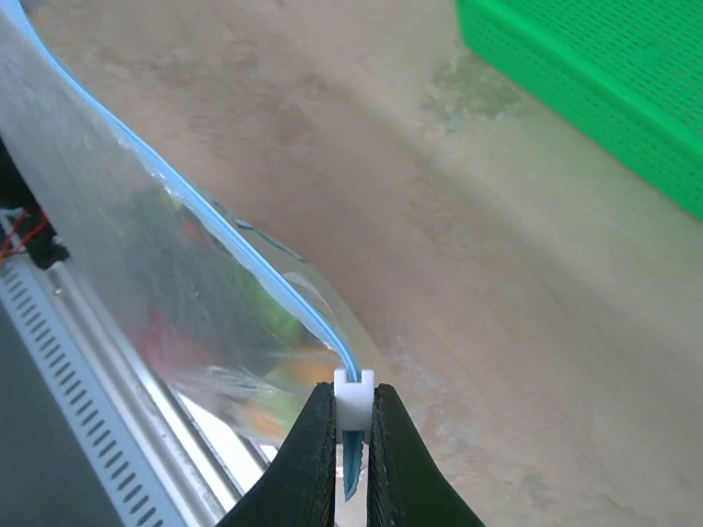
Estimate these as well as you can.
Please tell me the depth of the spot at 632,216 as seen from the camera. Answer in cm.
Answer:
about 34.4 centimetres
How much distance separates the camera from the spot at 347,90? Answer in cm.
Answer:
about 43.4 centimetres
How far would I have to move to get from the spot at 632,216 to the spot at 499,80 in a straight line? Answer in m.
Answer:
about 0.171 metres
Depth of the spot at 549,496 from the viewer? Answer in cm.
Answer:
about 29.4 centimetres
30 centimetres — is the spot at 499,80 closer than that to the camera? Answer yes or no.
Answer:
no
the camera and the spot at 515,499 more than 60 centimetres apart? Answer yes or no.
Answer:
no
